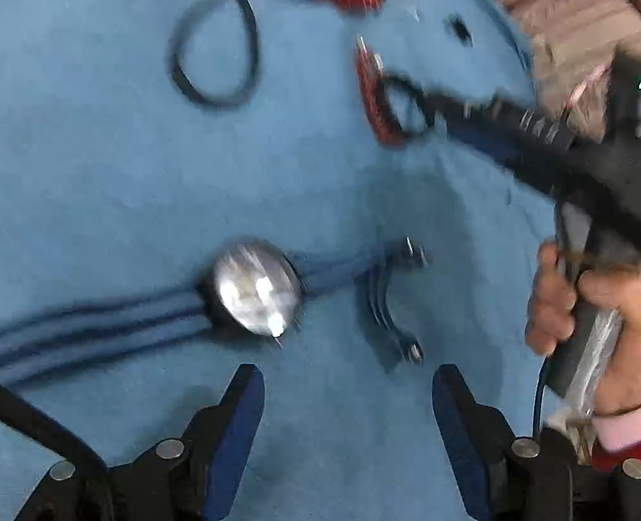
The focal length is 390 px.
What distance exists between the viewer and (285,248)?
0.170 m

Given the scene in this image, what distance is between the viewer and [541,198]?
0.453m

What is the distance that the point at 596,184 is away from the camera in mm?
150

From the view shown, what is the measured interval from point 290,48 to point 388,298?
156mm

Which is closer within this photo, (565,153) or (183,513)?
(183,513)

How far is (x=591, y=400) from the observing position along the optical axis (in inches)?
6.83

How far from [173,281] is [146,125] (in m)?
0.064

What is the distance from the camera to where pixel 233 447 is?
86 mm

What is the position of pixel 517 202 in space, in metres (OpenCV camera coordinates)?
(0.214, -0.065, 0.381)

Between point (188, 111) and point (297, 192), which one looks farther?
point (297, 192)

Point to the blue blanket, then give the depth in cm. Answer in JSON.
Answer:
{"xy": [40, 180], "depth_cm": 10.6}

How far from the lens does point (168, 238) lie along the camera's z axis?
0.445 ft

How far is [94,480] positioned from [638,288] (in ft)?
0.791

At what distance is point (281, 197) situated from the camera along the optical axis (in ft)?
0.578

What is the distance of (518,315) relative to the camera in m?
0.319

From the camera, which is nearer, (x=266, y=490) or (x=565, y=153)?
(x=266, y=490)

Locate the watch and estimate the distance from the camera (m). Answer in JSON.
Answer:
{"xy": [254, 296], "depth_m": 0.134}

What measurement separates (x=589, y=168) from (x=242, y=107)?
0.171 m

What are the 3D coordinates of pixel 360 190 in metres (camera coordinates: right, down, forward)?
(0.022, -0.040, 0.215)
